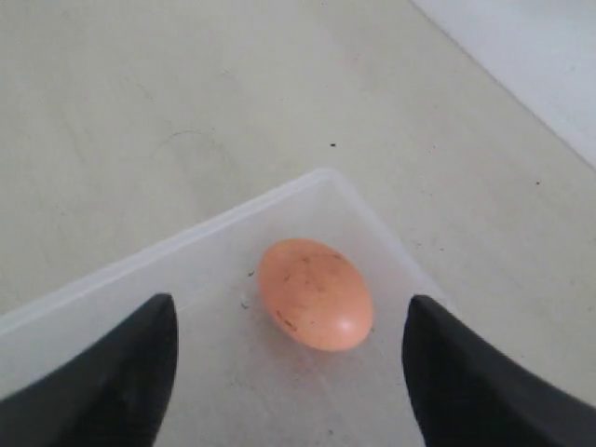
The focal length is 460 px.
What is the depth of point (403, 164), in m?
0.292
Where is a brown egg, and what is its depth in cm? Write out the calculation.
Position in the image: (315, 295)
Edge pixels: (269, 248), (361, 341)
Size in pixels = sqrt((361 - 269)^2 + (341 - 248)^2) = 131 px
Actual size: about 5.6 cm
Depth = focal length * actual size / size in pixels = 460 * 5.6 / 131 = 19.7 cm
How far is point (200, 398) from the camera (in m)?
0.200
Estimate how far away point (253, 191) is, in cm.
26.2
